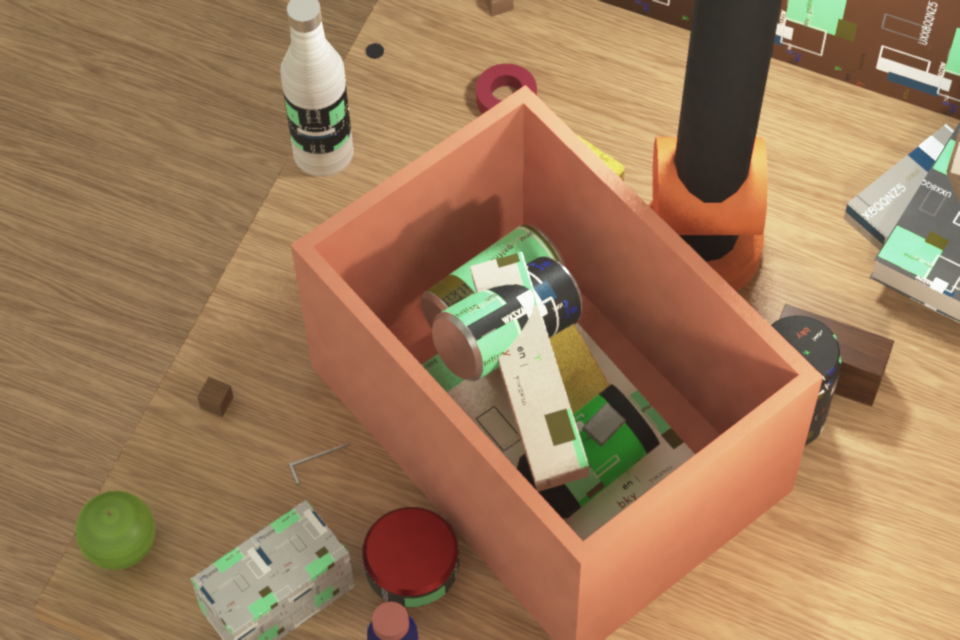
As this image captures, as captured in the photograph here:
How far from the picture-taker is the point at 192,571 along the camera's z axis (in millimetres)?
1924

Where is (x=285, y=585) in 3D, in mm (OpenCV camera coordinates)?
(-165, 226, 1833)

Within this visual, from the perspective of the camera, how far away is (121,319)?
3.079 metres

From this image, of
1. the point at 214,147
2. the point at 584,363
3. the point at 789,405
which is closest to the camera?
the point at 789,405

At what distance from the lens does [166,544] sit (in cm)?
193.7

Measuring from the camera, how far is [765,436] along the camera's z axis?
1.775 m

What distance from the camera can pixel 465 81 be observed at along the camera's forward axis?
7.166 ft

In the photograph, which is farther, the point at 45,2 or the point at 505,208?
the point at 45,2

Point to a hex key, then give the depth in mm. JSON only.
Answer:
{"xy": [313, 457], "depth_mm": 1975}

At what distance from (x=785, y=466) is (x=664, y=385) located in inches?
6.72

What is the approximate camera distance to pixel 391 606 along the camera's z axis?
178.2 cm

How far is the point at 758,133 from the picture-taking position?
7.047 ft

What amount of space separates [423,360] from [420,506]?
0.149 meters

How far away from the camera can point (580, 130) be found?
215.3 cm

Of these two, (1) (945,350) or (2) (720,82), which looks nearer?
(2) (720,82)

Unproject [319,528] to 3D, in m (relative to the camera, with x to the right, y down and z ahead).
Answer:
(-0.138, 0.180, 1.858)

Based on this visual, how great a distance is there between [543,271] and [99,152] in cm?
151.0

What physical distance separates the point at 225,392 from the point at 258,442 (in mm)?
55
